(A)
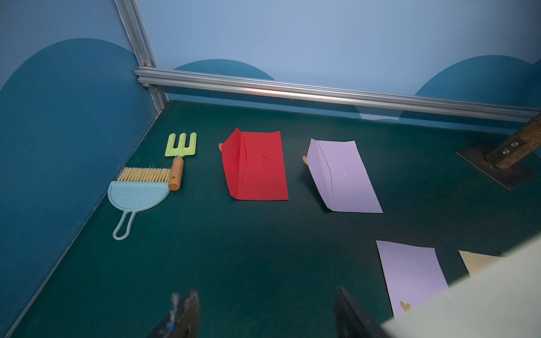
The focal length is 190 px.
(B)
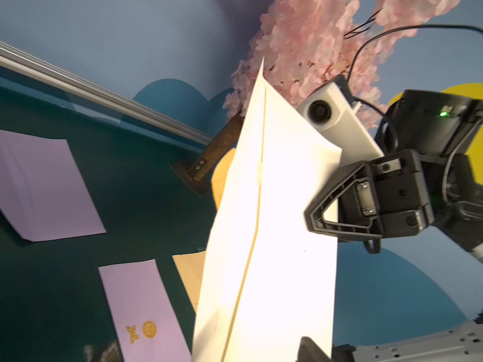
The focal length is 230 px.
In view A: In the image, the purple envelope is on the right.
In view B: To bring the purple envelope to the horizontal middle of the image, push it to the right.
